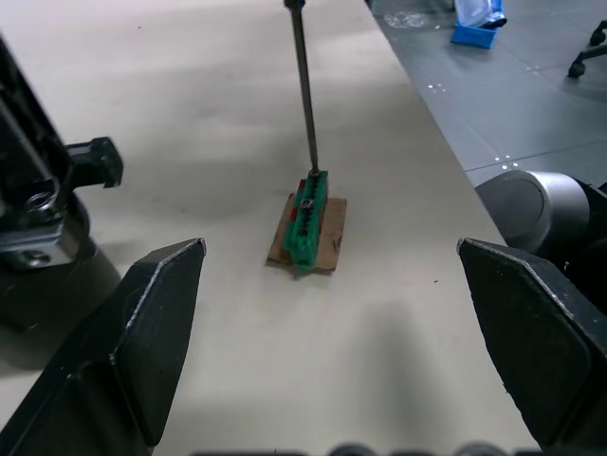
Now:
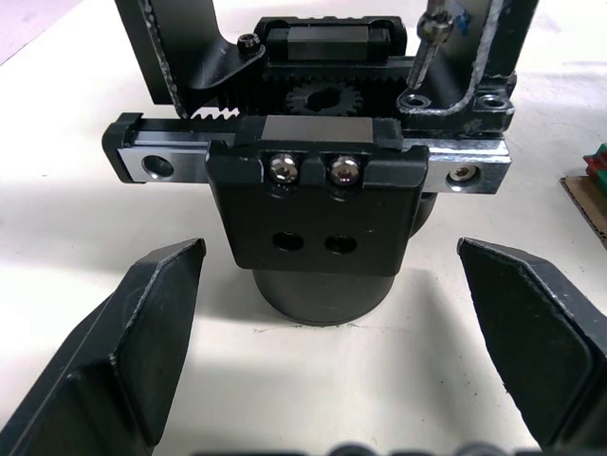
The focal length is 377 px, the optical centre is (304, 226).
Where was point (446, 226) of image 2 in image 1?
hidden
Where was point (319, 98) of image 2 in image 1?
out of view
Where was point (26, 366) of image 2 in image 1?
out of view
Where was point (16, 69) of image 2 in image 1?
out of view
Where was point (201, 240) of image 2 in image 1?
on the gripper
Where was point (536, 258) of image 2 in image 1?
on the gripper
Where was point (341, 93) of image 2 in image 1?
out of view
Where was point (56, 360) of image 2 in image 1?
on the gripper
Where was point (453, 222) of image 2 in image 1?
hidden
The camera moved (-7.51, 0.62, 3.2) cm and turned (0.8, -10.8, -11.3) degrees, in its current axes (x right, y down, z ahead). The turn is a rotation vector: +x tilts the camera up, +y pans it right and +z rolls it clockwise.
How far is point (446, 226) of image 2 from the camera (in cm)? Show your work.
Match in image 1: hidden, so can't triangulate
Estimated depth ≈ 13.1 cm
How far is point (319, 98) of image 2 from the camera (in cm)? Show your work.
Match in image 1: out of view, so can't triangulate
Estimated depth ≈ 8.2 cm
